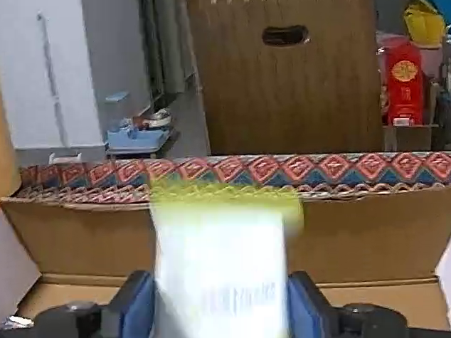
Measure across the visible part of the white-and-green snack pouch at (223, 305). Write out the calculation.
True span ≈ 3.1 cm
Edge pixels: (157, 305), (286, 306)
Span in pixels = √((286 − 157)² + (306 − 305)²) = 129 px
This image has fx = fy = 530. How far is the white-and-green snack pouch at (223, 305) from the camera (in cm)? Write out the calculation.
Distance = focal length × true span ÷ span in pixels = 530 × 3.1 ÷ 129 = 12.7 cm
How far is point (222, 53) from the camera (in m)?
1.051
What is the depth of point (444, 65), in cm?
195.1
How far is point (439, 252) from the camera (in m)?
0.319
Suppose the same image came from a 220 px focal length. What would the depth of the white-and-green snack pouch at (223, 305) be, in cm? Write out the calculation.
Distance = focal length × true span ÷ span in pixels = 220 × 3.1 ÷ 129 = 5.3 cm
